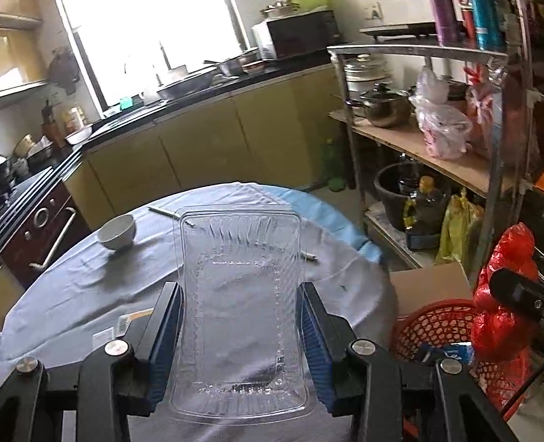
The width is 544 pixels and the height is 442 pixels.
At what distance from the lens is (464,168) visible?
648mm

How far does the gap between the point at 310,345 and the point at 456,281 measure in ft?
2.124

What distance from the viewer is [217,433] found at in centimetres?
29.9

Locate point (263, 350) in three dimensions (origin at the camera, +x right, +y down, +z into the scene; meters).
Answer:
(-0.002, 0.050, 0.112)

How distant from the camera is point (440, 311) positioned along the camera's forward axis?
0.431 meters

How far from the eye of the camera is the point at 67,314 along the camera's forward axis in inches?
21.00

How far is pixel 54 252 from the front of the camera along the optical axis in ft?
2.780

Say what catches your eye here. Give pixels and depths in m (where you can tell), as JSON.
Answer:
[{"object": "white bowl", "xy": [117, 231], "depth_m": 0.711}, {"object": "clear plastic clamshell box", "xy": [239, 313]}, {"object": "round table", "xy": [77, 288], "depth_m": 0.602}, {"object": "metal rack", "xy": [382, 139], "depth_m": 0.913}, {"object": "red bag", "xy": [499, 336]}]

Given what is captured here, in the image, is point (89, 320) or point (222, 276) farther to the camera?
point (89, 320)

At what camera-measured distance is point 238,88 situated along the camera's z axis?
1484 mm

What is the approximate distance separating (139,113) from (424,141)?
149.1 cm

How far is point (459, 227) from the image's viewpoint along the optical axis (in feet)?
2.437

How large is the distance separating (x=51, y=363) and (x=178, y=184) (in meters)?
1.297

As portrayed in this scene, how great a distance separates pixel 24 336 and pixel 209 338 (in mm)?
690

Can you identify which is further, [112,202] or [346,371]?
[112,202]

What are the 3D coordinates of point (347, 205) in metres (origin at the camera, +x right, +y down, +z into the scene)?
(0.421, -0.082, 1.673)

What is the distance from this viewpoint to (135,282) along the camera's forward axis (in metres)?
0.581

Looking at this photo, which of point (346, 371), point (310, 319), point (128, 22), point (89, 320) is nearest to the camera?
point (346, 371)
